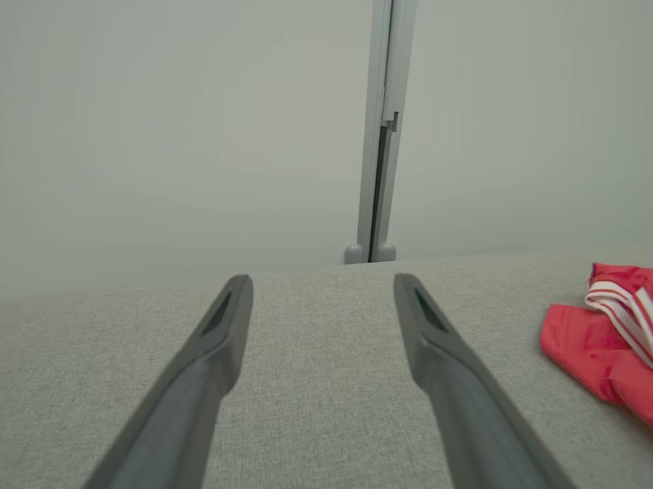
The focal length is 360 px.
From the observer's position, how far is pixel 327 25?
591 millimetres

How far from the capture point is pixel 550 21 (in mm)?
637

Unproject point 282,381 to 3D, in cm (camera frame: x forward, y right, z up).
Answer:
(24.7, -3.0, -9.7)

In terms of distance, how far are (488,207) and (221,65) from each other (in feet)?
1.990

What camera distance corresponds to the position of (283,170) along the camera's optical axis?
0.682 meters

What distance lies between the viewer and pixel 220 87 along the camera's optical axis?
0.604 metres

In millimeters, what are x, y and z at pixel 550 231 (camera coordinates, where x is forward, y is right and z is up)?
(846, 542, 31)

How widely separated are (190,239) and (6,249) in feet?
1.105

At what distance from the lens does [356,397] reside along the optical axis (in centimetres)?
23.2

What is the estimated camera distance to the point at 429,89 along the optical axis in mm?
658

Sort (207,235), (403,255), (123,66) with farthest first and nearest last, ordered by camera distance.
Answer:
(403,255), (207,235), (123,66)

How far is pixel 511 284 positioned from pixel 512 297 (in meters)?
0.030

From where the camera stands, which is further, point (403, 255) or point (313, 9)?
point (403, 255)

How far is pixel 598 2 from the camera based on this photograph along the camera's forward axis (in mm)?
634

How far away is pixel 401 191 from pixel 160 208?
1.556 ft

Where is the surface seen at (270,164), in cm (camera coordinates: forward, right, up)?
(67.4, -10.4, 15.0)

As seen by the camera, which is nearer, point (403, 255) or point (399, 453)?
point (399, 453)

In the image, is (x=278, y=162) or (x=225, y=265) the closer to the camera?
(x=278, y=162)

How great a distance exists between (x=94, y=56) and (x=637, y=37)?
38.69 inches

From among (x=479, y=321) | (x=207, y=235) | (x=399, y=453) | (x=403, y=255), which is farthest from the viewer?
(x=403, y=255)

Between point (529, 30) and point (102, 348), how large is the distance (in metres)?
0.806

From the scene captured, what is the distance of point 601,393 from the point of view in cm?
22.5

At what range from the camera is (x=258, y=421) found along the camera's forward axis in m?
0.217
